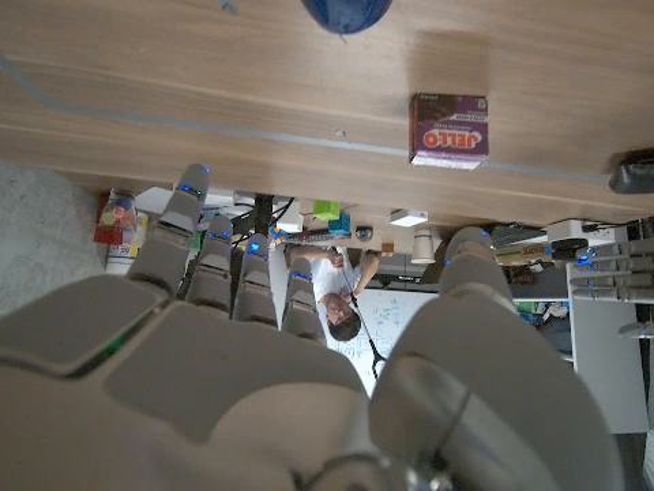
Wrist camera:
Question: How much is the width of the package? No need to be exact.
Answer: Around 9 cm across.

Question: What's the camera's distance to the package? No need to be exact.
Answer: 36 cm.

